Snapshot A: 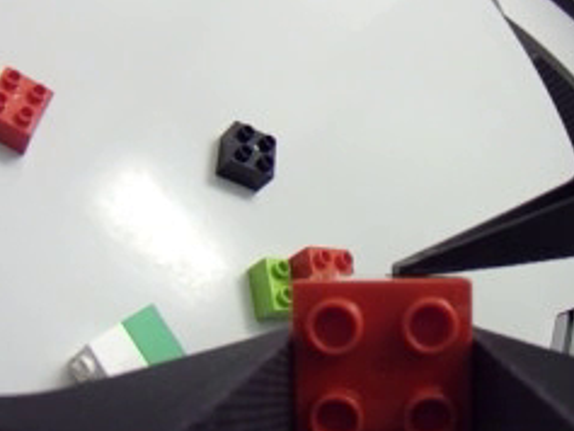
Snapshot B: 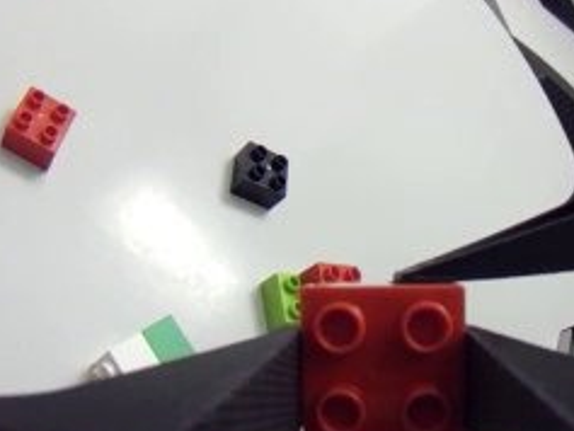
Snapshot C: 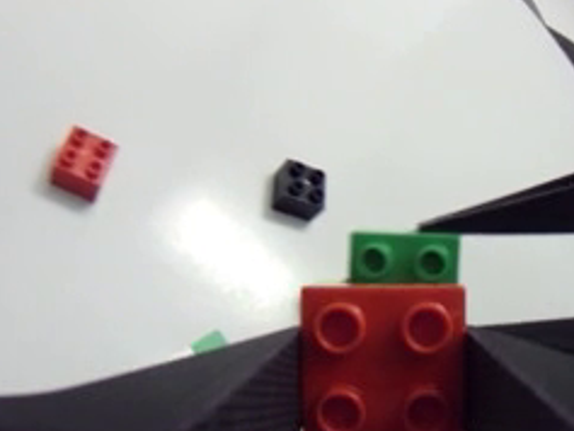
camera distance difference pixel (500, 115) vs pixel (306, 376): 0.493 m
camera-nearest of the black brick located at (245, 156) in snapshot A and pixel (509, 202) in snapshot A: the black brick located at (245, 156) in snapshot A
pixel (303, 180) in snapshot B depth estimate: 0.397 m
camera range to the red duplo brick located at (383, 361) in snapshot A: 0.094 m
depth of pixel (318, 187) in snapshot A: 0.387 m
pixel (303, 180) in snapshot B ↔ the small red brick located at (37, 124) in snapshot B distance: 0.196 m
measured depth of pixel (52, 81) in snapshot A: 0.290 m
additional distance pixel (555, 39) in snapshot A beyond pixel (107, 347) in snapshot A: 0.815 m
